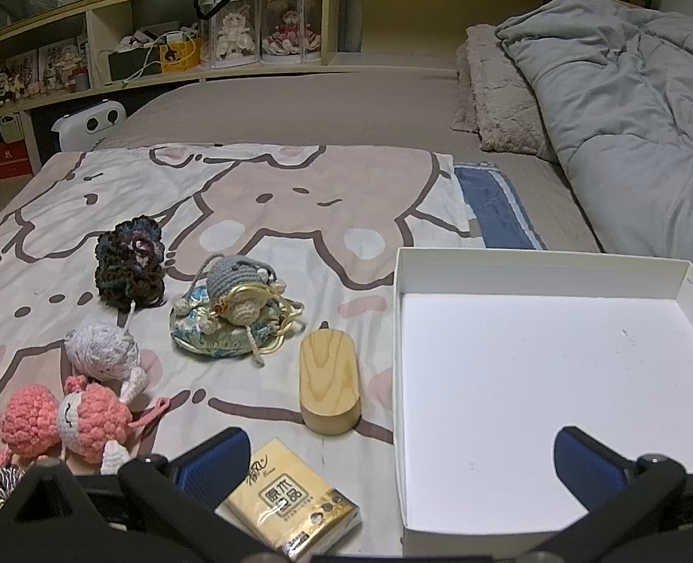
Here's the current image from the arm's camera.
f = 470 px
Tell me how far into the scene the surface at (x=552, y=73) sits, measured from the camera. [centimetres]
70.9 centimetres or so.
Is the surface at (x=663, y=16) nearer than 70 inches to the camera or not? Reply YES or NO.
YES
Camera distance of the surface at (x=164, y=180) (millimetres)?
Roughly 661 millimetres.
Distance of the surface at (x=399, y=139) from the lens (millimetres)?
It's roughly 836 millimetres from the lens.
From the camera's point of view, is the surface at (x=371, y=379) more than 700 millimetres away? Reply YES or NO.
NO
